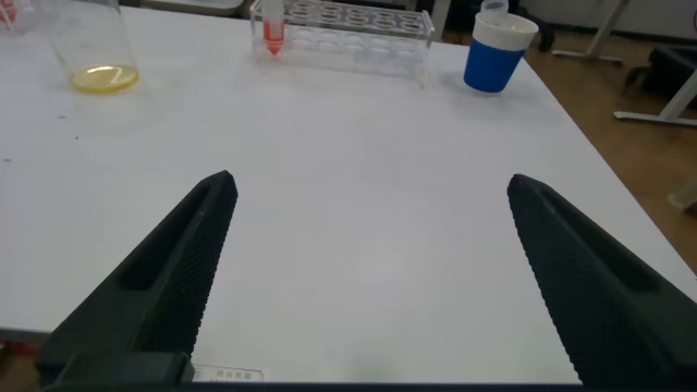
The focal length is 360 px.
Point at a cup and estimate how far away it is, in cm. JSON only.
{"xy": [504, 36], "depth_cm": 43.8}
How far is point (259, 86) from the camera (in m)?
0.46
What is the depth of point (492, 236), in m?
0.31
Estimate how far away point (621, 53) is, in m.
2.93
